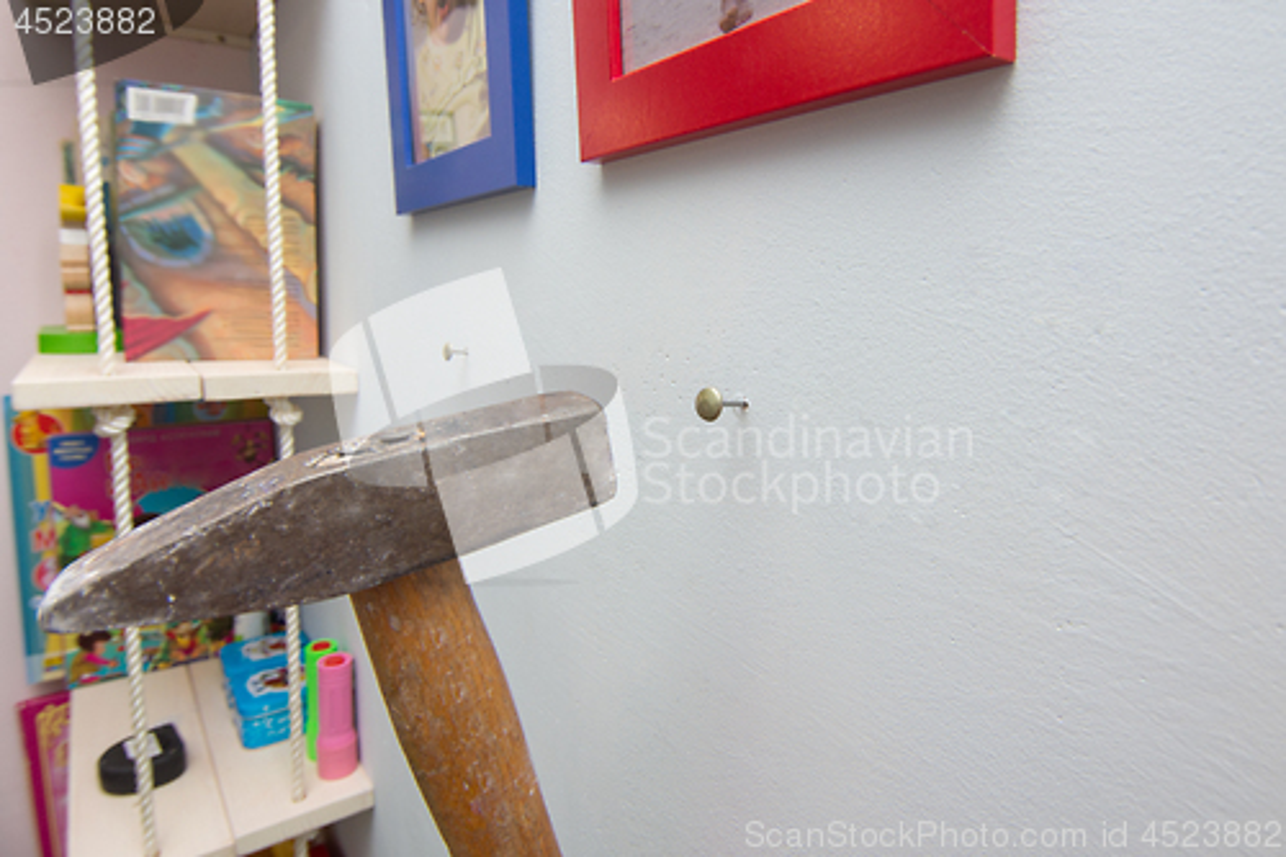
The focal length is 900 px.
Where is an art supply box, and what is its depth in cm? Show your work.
Pixel: (258, 688)
Edge pixels: (255, 642), (263, 745)
Size in pixels = √((263 − 255)² + (745 − 642)²) = 103 px
Real size ≈ 7.8 cm
Distance = focal length × real size / size in pixels = 900 × 7.8 / 103 = 68.2 cm
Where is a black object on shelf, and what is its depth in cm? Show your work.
Pixel: (160, 763)
Edge pixels: (99, 781), (183, 750)
Size in pixels = √((183 − 99)² + (781 − 750)²) = 90 px
Real size ≈ 6.2 cm
Distance = focal length × real size / size in pixels = 900 × 6.2 / 90 = 62.0 cm
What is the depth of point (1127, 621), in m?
0.26
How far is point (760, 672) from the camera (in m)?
0.34
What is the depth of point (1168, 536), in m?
0.25
